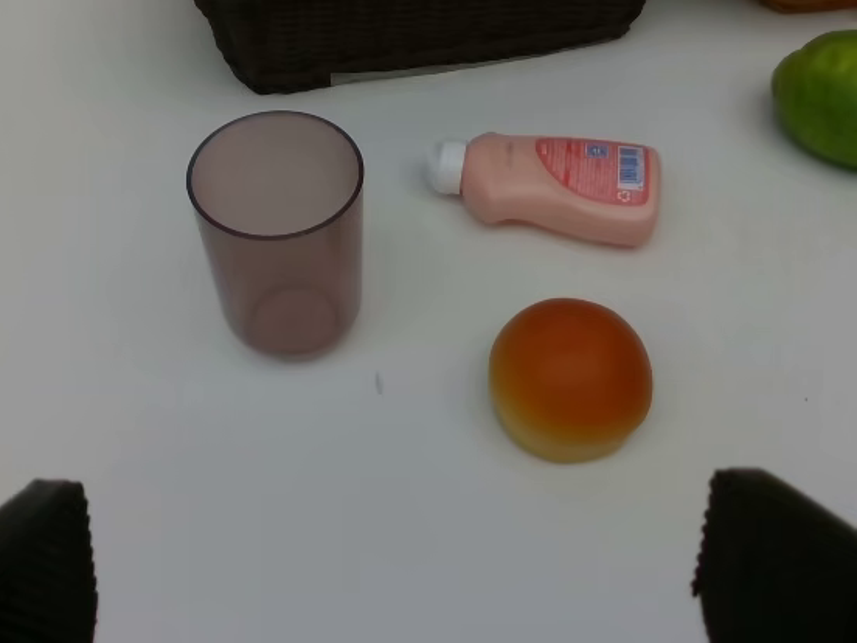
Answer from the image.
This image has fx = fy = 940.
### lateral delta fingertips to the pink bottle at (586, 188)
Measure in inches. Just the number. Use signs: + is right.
4.0

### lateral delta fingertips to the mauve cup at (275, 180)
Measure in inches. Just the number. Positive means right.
-1.6

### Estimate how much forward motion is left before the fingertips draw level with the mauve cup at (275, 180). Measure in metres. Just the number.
0.273

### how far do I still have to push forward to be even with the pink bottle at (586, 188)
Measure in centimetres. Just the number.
32.6

